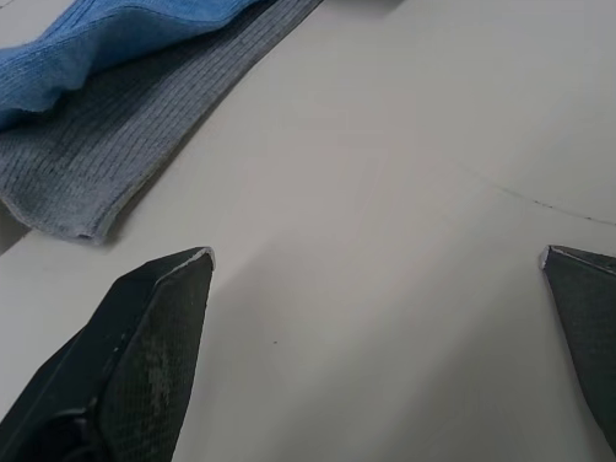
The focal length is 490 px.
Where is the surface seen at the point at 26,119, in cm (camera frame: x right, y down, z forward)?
(-8.9, -3.5, 15.6)

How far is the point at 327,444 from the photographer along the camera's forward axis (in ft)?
0.32

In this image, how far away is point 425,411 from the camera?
0.10 m

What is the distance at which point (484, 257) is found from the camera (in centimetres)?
10.9

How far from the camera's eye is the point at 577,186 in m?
0.11

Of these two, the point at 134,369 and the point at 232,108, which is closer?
the point at 134,369

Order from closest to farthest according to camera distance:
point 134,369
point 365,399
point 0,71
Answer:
point 134,369 < point 365,399 < point 0,71

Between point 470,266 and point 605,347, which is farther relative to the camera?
point 470,266

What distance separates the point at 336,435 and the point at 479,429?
28 millimetres

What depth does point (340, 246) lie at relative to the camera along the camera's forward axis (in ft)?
0.40

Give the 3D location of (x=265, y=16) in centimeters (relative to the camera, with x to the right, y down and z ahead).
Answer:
(-1.5, -7.8, 17.5)

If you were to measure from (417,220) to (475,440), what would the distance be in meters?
0.05

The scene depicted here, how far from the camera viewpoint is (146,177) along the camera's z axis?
149mm

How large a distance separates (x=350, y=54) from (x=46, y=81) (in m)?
0.09

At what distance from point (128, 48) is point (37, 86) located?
3.3 cm

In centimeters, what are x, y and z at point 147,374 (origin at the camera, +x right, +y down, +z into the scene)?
(-2.2, 2.0, 6.8)

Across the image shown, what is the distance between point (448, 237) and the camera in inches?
4.49

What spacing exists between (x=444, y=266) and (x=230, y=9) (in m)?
0.12

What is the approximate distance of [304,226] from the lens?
0.13 m

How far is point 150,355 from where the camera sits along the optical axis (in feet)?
0.23

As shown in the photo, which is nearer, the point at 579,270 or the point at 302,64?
the point at 579,270

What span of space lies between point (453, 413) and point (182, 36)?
141 millimetres

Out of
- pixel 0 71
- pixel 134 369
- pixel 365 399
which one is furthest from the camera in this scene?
pixel 0 71
